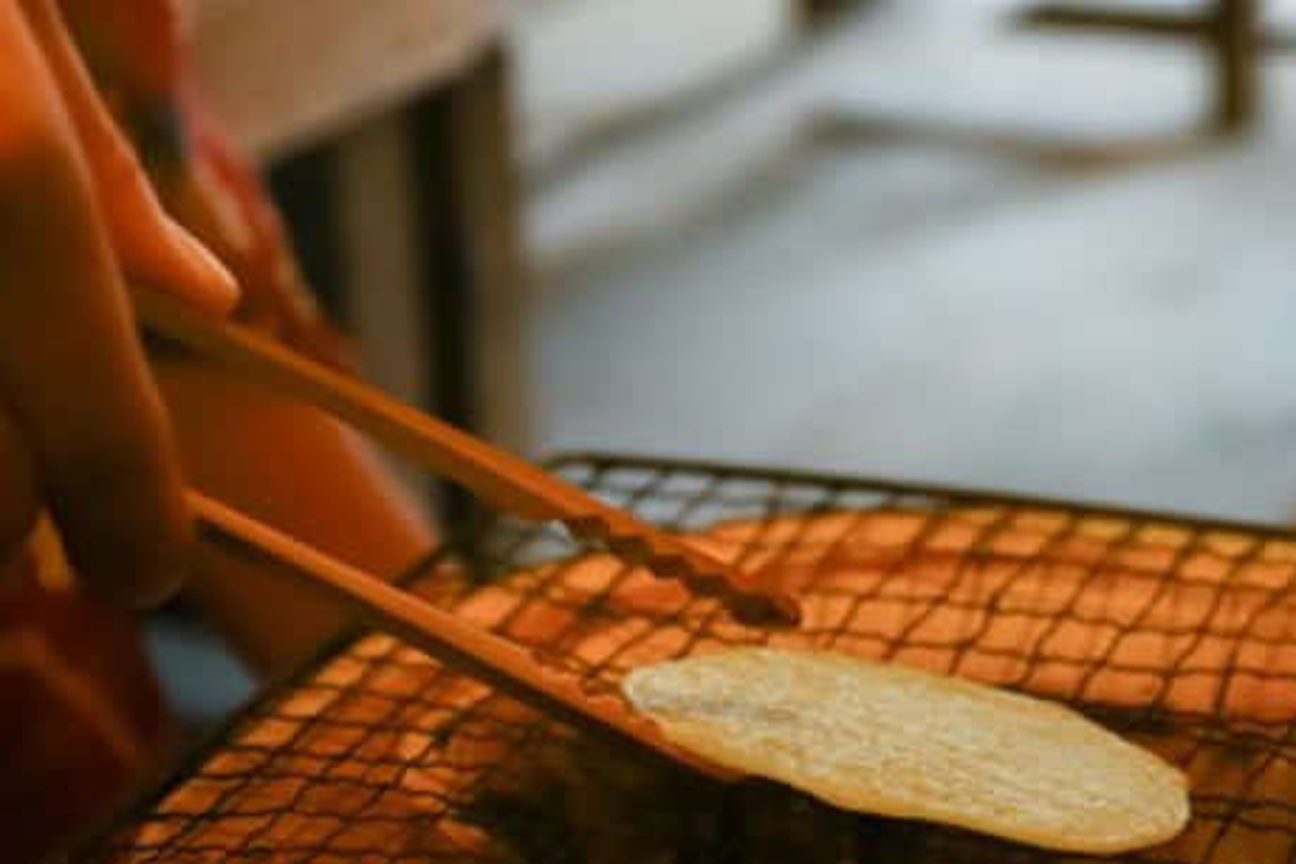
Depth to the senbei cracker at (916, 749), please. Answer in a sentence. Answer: In this image, the depth of the senbei cracker at (916, 749) is roughly 643 millimeters.
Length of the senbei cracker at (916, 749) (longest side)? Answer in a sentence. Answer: Lengthwise, the senbei cracker at (916, 749) comes in at around 93 millimeters.
